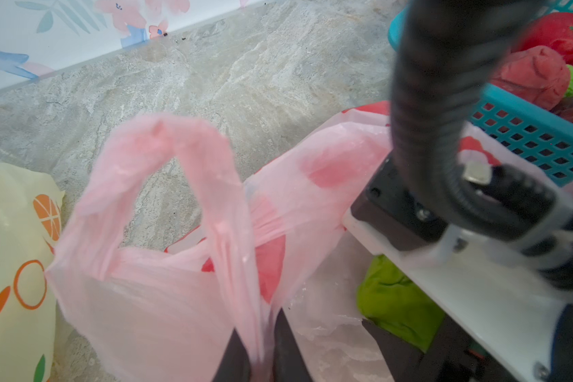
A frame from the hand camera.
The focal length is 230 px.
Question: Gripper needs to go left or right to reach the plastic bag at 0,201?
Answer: The answer is left.

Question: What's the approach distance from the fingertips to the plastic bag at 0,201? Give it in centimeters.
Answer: 9.2 centimeters.

